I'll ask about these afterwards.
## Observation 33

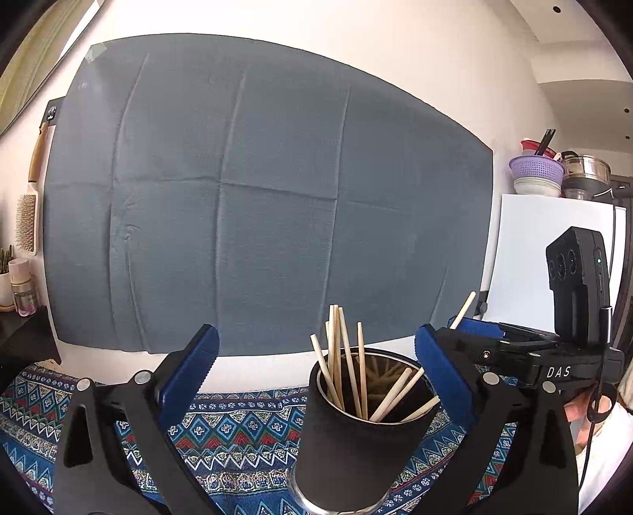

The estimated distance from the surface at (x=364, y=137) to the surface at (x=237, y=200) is 27.4 cm.
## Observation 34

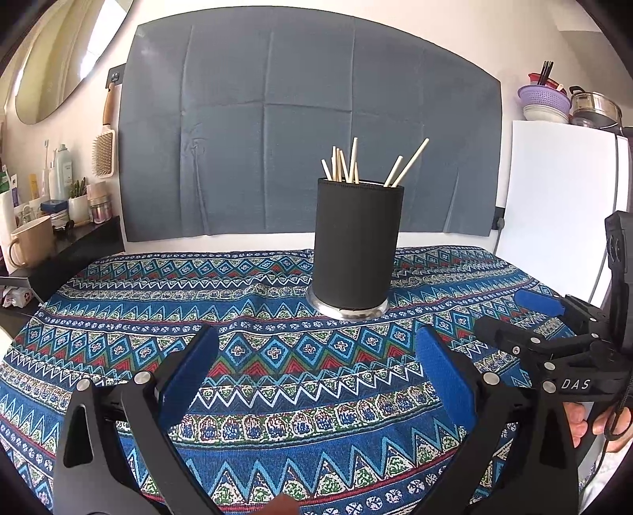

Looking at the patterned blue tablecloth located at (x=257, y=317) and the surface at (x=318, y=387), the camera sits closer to the surface at (x=318, y=387).
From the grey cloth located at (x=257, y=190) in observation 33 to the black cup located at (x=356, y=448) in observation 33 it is 37.0 cm.
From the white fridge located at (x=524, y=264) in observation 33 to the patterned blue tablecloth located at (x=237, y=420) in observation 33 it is 88.8 cm.
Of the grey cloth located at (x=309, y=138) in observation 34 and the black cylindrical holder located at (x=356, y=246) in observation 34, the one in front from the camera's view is the black cylindrical holder.
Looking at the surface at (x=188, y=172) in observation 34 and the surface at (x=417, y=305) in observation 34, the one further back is the surface at (x=188, y=172) in observation 34.
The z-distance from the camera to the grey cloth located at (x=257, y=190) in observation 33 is 38.1 cm.
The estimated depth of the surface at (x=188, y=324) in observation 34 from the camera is 25.6 cm.
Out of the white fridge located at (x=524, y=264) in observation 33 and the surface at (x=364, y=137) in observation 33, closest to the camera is the surface at (x=364, y=137) in observation 33.
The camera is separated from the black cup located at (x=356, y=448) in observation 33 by 12.4 cm.
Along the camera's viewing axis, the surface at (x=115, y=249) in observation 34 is 46.0 cm out.
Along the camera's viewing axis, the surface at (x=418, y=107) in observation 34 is 52.7 cm out.
